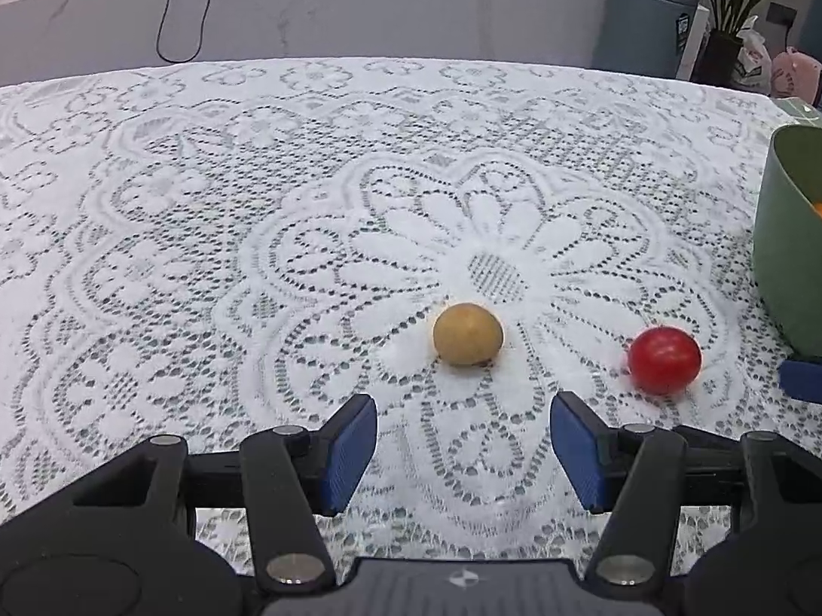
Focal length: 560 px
From the viewpoint of this photo, the brown fruit at (468, 334) is 21.7 centimeters away.
A gripper closing on the brown fruit at (468, 334) needs an opening of about 2.9 centimeters.
